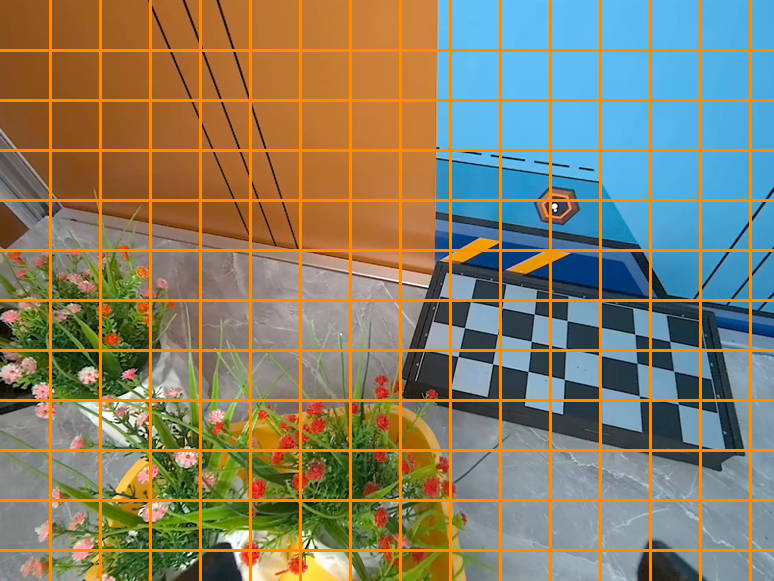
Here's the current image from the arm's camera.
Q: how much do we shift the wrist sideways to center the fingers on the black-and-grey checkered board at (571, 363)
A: right by 13.4 centimeters
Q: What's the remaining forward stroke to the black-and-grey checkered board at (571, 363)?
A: 29.3 centimeters
